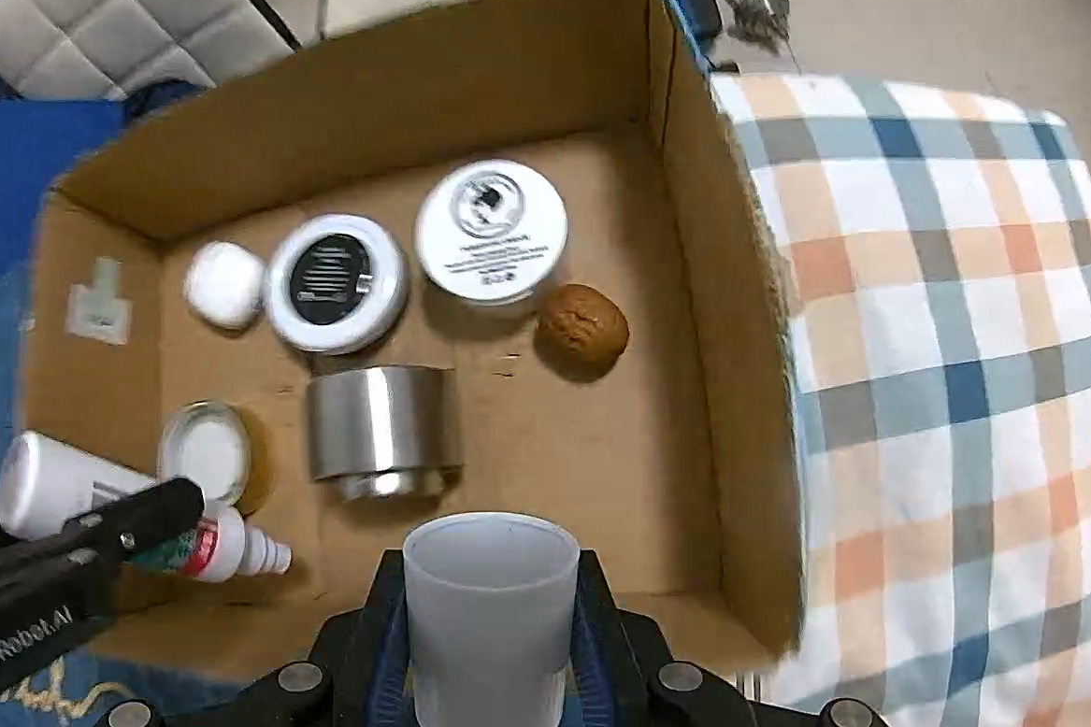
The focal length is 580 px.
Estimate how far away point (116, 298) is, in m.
0.285
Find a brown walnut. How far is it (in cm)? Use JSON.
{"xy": [582, 330], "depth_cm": 23.1}
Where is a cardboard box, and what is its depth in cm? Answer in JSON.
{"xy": [689, 178], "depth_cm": 20.9}
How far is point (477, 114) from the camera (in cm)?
24.8
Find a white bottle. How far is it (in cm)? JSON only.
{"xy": [53, 482], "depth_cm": 14.6}
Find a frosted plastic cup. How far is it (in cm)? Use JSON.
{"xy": [489, 631], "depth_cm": 9.4}
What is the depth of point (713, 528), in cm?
23.9
